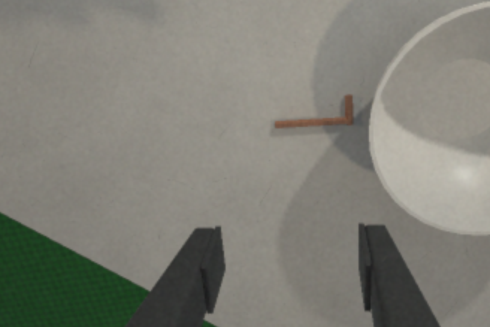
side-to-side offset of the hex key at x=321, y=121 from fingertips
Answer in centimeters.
right by 1.4

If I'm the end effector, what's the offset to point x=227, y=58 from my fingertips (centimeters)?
left by 6.1; up by 1.2; forward by 21.4

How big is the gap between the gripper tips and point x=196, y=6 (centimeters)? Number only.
23.5

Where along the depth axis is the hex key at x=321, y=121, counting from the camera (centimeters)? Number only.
34.4

